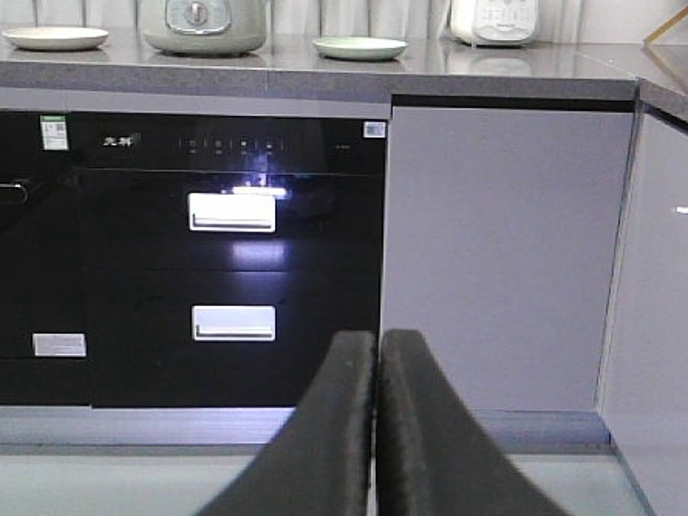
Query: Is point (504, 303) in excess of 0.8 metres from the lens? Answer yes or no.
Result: yes
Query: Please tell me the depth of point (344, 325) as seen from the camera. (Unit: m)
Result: about 1.58 metres
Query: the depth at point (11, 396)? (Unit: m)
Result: about 1.64 metres
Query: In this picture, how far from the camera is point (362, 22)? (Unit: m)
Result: about 1.94 metres
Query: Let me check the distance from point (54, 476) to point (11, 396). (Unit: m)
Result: about 0.19 metres
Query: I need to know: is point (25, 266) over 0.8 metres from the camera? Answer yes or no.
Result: yes
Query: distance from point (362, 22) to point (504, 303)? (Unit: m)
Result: about 0.85 metres
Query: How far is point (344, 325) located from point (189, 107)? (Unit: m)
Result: about 0.53 metres
